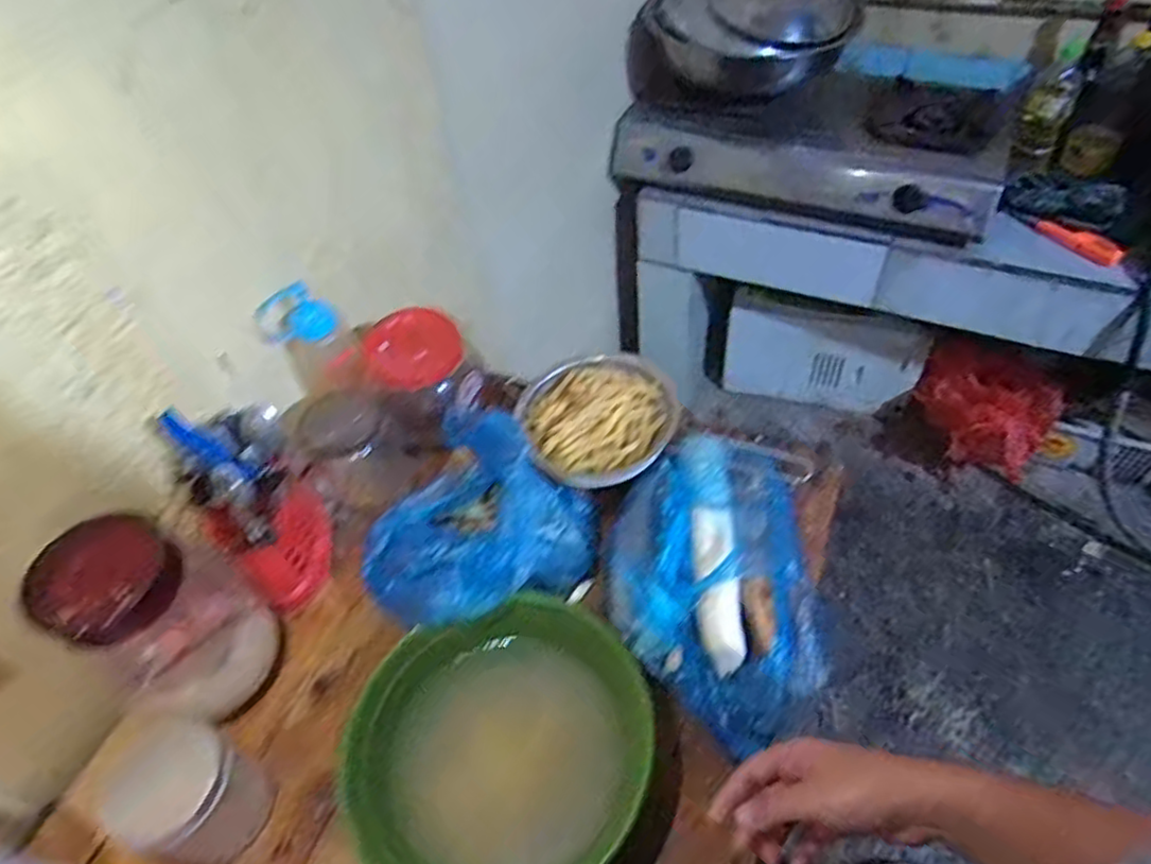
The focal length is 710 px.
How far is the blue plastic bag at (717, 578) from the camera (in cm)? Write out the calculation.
Edge pixels: (733, 440), (733, 760)
Physical span ≈ 30.3 cm
Apparent span = 760 - 440 = 320 px
Distance = focal length × physical span / apparent span = 710 × 30.3 / 320 = 67.2 cm
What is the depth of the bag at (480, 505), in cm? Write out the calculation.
Edge pixels: (367, 534), (598, 534)
Physical span ≈ 22.6 cm
Apparent span = 598 - 367 = 231 px
Distance = focal length × physical span / apparent span = 710 × 22.6 / 231 = 69.5 cm
